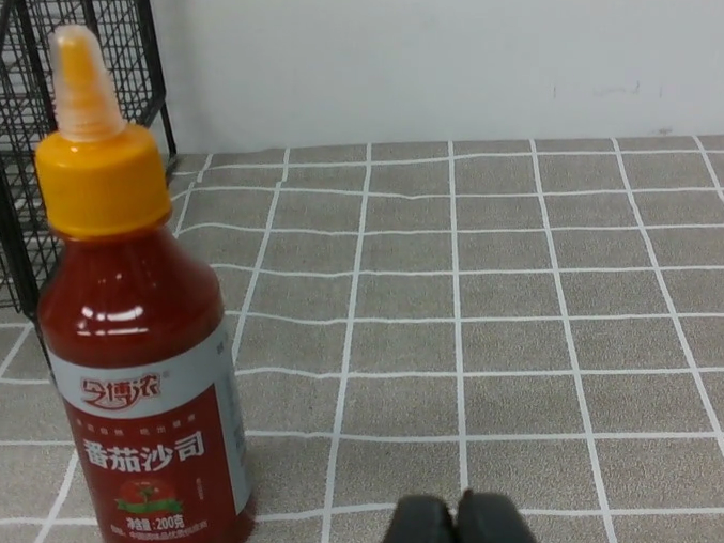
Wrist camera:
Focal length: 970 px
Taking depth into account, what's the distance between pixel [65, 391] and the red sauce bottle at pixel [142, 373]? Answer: Roughly 2.8 centimeters.
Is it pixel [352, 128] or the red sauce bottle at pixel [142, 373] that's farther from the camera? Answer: I think pixel [352, 128].
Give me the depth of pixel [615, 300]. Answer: Its depth is about 44.8 centimeters.
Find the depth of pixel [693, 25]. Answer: Somewhere near 55.0 centimeters.
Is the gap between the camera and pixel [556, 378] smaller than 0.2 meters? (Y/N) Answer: N
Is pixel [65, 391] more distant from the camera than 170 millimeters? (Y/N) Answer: Y
